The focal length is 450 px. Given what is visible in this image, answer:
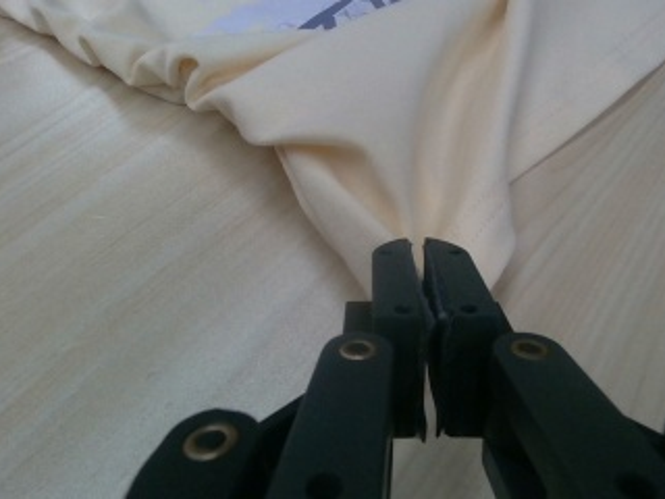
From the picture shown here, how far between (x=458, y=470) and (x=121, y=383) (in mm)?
90

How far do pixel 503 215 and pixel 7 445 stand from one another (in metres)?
0.147

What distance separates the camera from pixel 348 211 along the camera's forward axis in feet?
0.432

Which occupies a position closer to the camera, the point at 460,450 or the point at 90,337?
the point at 460,450

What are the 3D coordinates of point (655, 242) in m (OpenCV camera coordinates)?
(0.110, -0.002, 0.144)

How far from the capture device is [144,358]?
0.416 ft

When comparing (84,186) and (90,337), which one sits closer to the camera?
(90,337)

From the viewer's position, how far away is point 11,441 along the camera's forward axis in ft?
0.383

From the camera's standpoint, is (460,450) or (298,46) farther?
(298,46)

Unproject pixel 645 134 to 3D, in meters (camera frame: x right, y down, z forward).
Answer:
(0.126, -0.047, 0.170)

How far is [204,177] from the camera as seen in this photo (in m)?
0.159

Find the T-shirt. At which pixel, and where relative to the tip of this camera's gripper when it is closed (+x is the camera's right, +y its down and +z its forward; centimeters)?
[420, 115], offset (1.2, -5.6, 4.9)

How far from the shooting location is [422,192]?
0.148 m

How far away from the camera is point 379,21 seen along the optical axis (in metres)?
0.174

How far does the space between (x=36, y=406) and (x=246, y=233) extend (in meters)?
0.071

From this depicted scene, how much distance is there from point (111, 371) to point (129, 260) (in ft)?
0.112

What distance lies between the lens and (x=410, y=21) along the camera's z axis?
17.5 centimetres

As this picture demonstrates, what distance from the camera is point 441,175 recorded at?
154 millimetres
